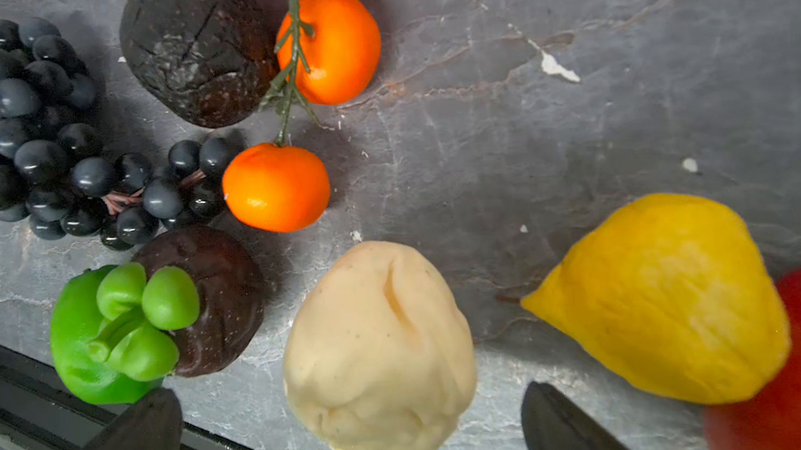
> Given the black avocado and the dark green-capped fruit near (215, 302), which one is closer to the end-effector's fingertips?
the dark green-capped fruit
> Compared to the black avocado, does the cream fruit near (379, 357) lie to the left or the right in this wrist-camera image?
right
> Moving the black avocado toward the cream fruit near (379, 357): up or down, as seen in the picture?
down
